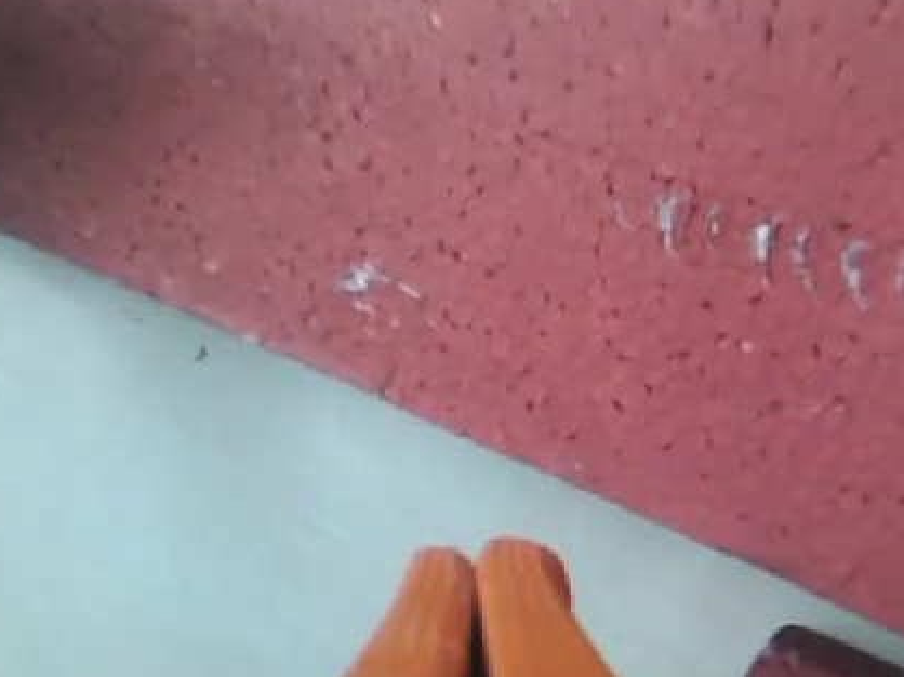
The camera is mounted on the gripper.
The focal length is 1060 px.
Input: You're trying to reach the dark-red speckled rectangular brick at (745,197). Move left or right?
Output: right
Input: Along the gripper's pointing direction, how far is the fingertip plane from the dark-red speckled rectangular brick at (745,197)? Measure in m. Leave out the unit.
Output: 0.050
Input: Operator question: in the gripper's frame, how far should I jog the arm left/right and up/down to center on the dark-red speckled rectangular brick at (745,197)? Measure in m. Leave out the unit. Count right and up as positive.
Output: (0.039, 0.037)
